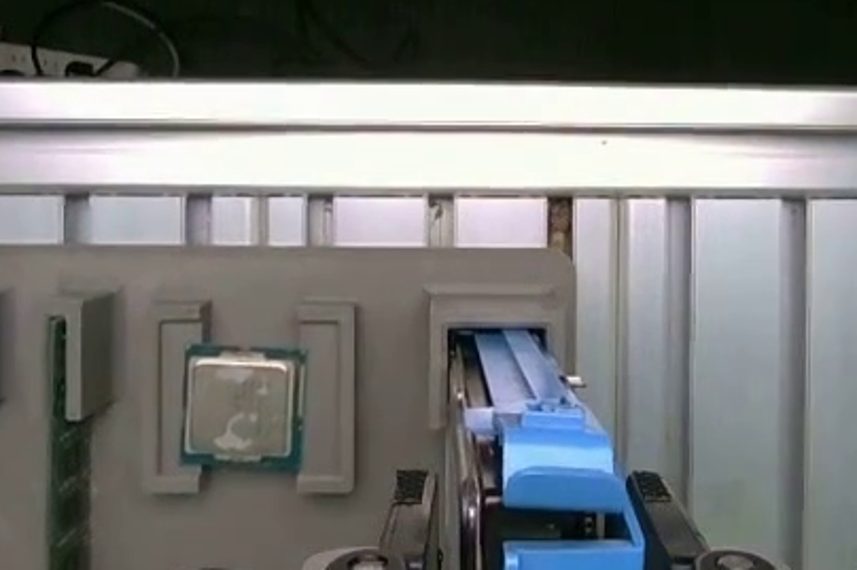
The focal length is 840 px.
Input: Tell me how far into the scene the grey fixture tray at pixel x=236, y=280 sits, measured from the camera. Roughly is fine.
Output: 0.27 m
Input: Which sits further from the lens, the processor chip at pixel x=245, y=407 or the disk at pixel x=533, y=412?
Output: The processor chip
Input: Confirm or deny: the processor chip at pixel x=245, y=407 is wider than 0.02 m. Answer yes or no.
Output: Yes
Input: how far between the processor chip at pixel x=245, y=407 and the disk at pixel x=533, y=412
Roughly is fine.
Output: 0.13 m
